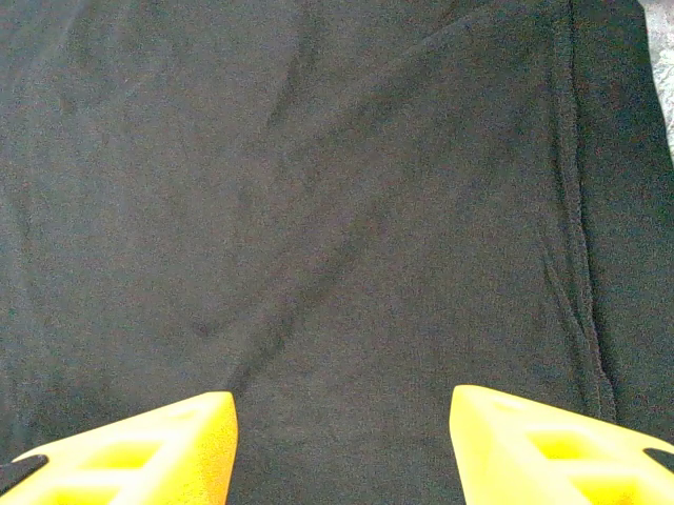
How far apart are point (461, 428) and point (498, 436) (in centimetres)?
2.1

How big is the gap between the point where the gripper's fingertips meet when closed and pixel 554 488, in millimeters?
48

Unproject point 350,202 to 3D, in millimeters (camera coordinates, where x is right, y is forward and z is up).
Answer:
(6, 220, 27)

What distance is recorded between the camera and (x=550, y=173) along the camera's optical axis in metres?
0.18

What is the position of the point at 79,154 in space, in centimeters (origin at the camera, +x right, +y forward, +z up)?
(-20.5, 32.3, 7.8)

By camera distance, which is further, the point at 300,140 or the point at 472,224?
the point at 300,140

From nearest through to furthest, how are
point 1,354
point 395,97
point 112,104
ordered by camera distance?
point 395,97
point 112,104
point 1,354

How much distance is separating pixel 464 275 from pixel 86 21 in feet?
1.16

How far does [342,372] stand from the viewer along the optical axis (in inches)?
8.54

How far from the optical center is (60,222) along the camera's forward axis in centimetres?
33.0

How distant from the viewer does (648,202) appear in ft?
0.53

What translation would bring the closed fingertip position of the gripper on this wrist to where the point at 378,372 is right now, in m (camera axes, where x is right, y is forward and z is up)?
(0.019, 0.115, -0.025)

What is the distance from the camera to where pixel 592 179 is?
17.1 centimetres

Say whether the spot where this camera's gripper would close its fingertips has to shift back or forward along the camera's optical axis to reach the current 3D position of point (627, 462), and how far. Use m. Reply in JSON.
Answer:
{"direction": "back", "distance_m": 0.034}

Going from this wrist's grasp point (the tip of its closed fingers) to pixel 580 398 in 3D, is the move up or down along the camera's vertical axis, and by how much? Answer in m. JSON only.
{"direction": "down", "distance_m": 0.025}

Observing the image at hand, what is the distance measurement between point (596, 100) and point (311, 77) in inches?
5.64

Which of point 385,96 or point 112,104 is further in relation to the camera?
point 112,104

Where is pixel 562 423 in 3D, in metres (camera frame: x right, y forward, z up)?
(0.039, 0.071, -0.030)

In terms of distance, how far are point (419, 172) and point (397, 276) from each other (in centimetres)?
5.3

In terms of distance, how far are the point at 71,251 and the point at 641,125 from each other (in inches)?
14.69

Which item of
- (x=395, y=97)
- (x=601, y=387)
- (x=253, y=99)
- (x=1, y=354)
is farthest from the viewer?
(x=1, y=354)

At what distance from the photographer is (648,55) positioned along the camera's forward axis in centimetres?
16.5

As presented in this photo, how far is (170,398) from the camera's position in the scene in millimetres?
270

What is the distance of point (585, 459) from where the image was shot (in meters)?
0.06

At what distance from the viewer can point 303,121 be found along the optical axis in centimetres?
23.4

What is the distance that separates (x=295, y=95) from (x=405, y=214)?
9.8 centimetres

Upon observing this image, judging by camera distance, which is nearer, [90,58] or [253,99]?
[253,99]
